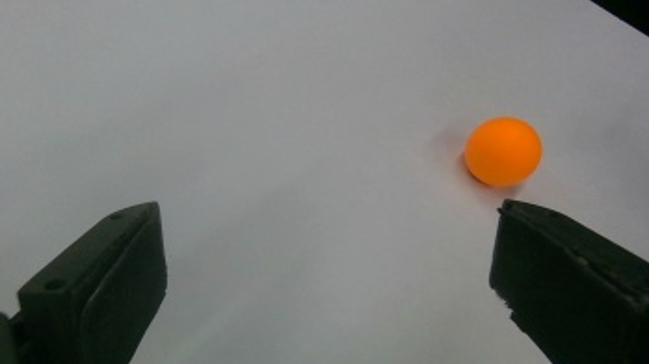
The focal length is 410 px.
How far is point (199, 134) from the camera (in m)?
0.220
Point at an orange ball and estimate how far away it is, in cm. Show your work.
Pixel: (503, 153)
Endpoints: (478, 127), (527, 175)
Size in the image = sqrt((527 - 478)^2 + (175 - 127)^2) = 69 px
Actual size ≈ 3.7 cm
Depth = focal length * actual size / size in the image = 410 * 3.7 / 69 = 22.0 cm
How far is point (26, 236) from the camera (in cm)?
17.2
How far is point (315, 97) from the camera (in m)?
0.253
